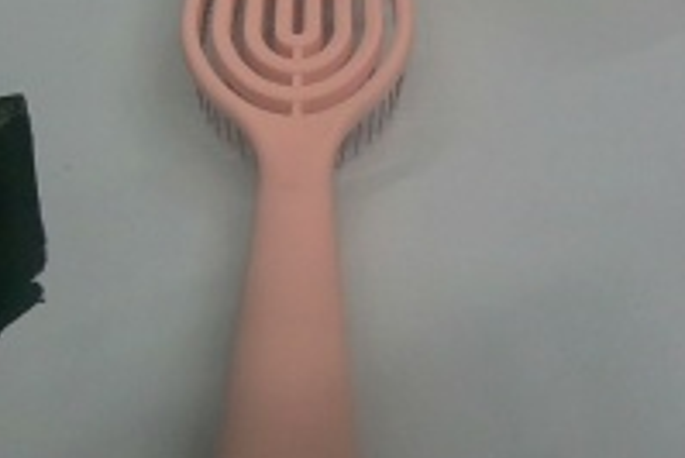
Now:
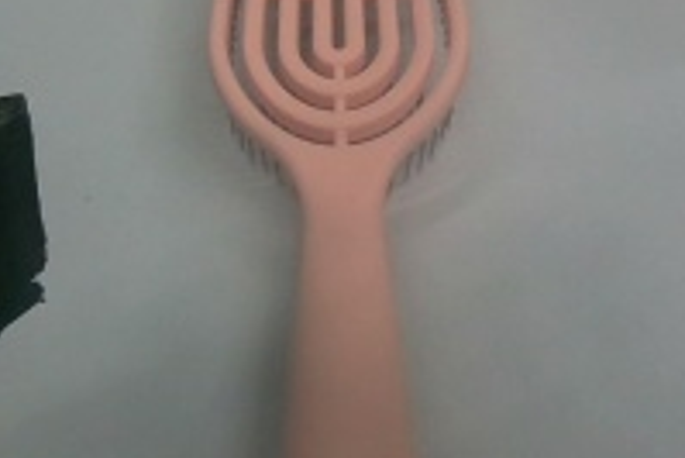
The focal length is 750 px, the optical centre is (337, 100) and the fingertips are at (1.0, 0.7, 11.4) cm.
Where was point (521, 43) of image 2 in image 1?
[468, 40]
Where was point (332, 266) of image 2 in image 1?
[281, 224]
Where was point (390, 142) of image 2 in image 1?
[341, 112]
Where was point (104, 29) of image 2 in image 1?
[89, 27]
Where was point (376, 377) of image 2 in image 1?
[318, 336]
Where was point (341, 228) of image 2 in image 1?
[293, 188]
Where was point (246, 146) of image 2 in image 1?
[213, 120]
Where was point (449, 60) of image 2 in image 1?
[396, 40]
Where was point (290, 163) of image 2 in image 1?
[251, 131]
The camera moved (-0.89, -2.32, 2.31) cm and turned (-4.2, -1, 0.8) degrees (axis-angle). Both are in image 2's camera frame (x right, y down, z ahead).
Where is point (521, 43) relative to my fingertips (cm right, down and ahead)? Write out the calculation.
Same point in image 1: (468, 40)
Lens distortion: small
Corrected for the turn = (468, 40) rotated by (4.2, 1, -0.8) degrees = (481, -18)
Shift in y = -18 - 43 = -61 px
Pixels from centre = -18 - 100 = -118 px
Depth = (focal length * move down - pixels from centre * move ahead) / shift = (750 * (-2.32) - (-118) * 2.31) / (-61) = (-1740 - (-272.58)) / (-61) = -1467.42 / (-61) = 24.1 cm
Right of the camera = (x - centre x) * depth / focal length = (521 - 337) * 24.1 / 750 = 5.9 cm
Down from the camera = (y - centre y) * depth / focal length = (43 - 100) * 24.1 / 750 = -1.8 cm
Offset = (right, down, depth) - fingertips = (5.9, -1.8, 24.1) - (1.0, 0.7, 11.4) = (4.9, -2.5, 12.7) cm
Between the fingers? no
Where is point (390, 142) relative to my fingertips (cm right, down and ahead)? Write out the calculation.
Same point in image 1: (341, 112)
Lens distortion: small
Corrected for the turn = (341, 112) rotated by (4.2, 1, -0.8) degrees = (354, 57)
Shift in y = 57 - 142 = -85 px
Pixels from centre = 57 - 100 = -43 px
Depth = (focal length * move down - pixels from centre * move ahead) / shift = (750 * (-2.32) - (-43) * 2.31) / (-85) = (-1740 - (-99.33)) / (-85) = -1640.67 / (-85) = 19.3 cm
Right of the camera = (x - centre x) * depth / focal length = (390 - 337) * 19.3 / 750 = 1.4 cm
Down from the camera = (y - centre y) * depth / focal length = (142 - 100) * 19.3 / 750 = 1.1 cm
Offset = (right, down, depth) - fingertips = (1.4, 1.1, 19.3) - (1.0, 0.7, 11.4) = (0.4, 0.4, 7.9) cm
Between the fingers? no
